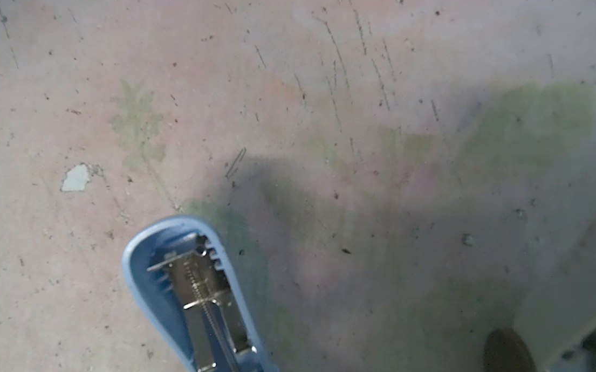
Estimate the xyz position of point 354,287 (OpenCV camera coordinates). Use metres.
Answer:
(0.019, 0.034, 0.128)

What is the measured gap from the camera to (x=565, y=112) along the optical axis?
0.14 meters

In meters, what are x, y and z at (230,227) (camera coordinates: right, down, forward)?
(-0.025, 0.015, 0.132)

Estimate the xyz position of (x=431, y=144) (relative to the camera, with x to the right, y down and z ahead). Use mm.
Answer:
(47, -13, 137)

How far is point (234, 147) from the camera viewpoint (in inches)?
5.44

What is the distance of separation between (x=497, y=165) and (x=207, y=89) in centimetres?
10.9

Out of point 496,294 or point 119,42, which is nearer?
point 496,294

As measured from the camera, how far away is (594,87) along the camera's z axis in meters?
0.14

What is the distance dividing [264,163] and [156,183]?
4.2 centimetres

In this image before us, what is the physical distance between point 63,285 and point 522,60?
18.6 centimetres

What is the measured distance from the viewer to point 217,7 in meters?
0.15

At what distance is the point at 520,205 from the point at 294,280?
0.269 feet

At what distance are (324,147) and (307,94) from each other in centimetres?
2.1

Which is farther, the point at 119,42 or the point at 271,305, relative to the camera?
the point at 119,42

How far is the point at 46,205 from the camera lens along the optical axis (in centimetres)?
13.5

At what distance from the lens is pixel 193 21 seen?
0.15 m

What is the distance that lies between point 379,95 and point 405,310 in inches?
2.89

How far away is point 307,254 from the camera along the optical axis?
0.13m

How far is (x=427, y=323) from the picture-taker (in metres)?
0.12

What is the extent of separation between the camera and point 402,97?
0.463 feet

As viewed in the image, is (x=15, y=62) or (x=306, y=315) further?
(x=15, y=62)
